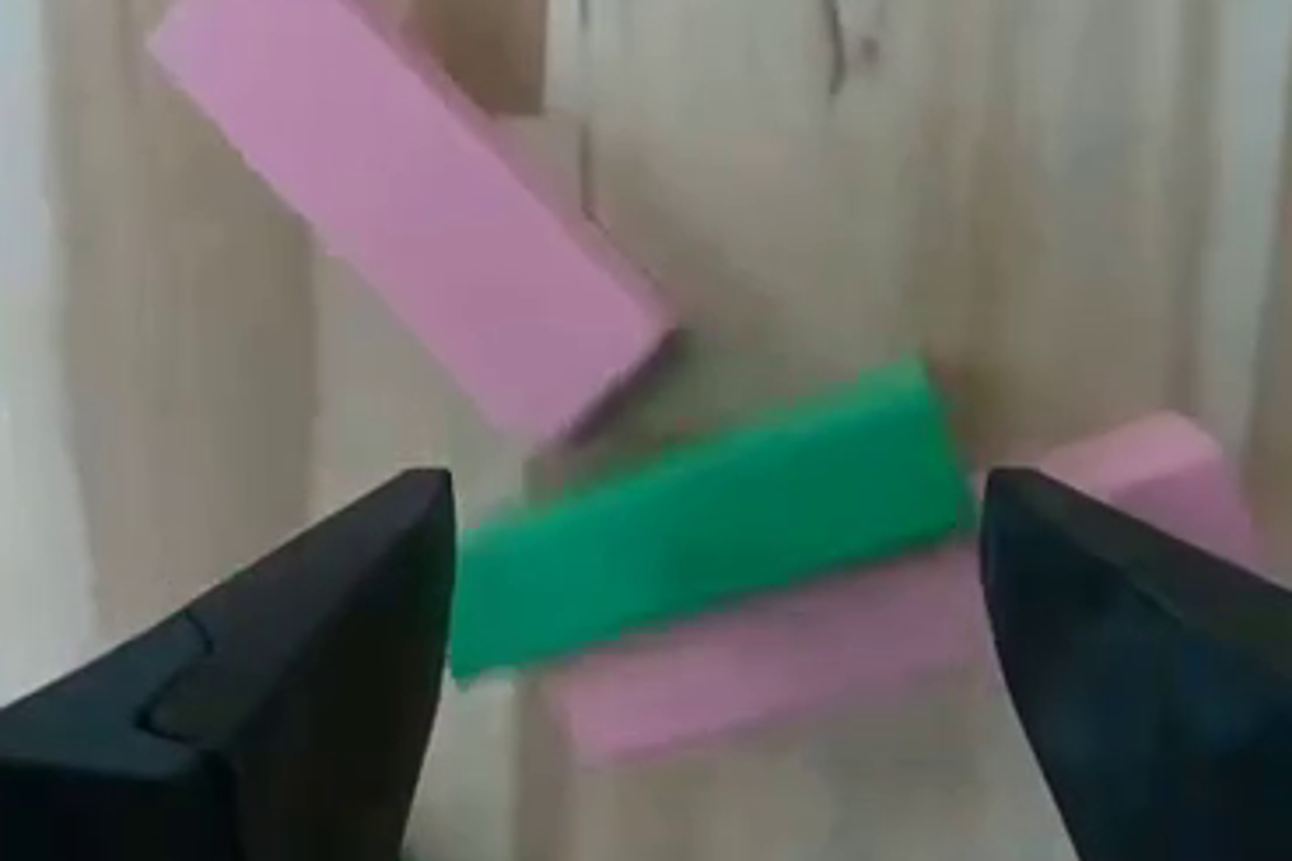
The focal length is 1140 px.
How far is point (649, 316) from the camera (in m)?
0.133
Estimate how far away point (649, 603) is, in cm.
11.7
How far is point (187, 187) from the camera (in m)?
0.158
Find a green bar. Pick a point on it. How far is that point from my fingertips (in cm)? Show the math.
Where the fingertips would meet: at (732, 526), depth ≈ 11.0 cm
Green bar: at (709, 516), depth ≈ 11.6 cm
Forward = object depth - fingertip depth = 11.6 - 11.0 = 0.6 cm
Right of the fingertips ≈ -0.2 cm
Down from the fingertips ≈ 0.0 cm
Distance = √(forward² + right² + down²) = √(0.6² + (-0.2)² + 0.0²) = 0.6 cm
